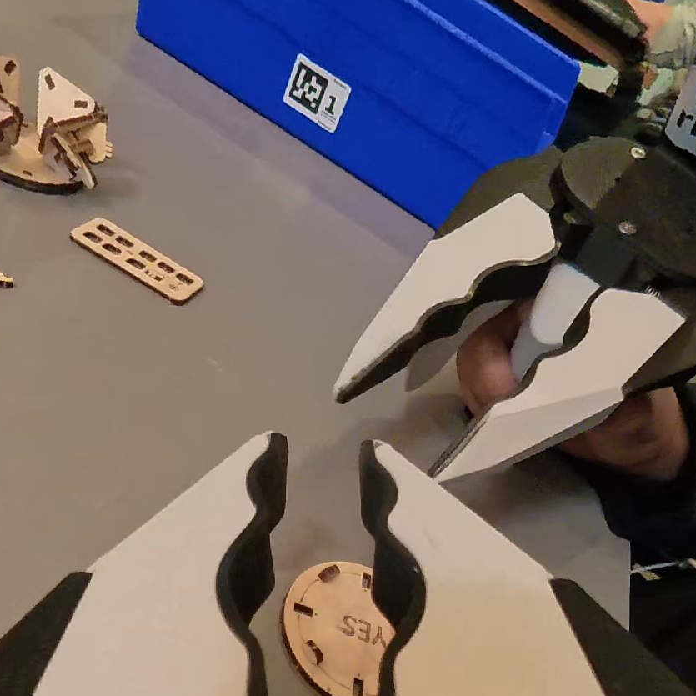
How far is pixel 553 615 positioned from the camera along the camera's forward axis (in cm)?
8.3

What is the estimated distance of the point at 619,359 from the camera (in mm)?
205

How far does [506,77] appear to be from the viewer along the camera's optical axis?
44.3 centimetres

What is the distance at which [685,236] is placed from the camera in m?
0.240

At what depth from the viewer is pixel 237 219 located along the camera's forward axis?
0.379 meters

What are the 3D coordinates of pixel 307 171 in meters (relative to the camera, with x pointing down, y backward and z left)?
(-0.106, -0.477, 0.026)

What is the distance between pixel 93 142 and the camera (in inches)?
12.61

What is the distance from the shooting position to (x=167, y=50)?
52.0 centimetres

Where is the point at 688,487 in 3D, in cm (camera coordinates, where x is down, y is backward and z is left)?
(6.7, -30.9, -15.9)

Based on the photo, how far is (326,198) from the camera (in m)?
0.454

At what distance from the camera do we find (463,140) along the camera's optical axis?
1.535ft
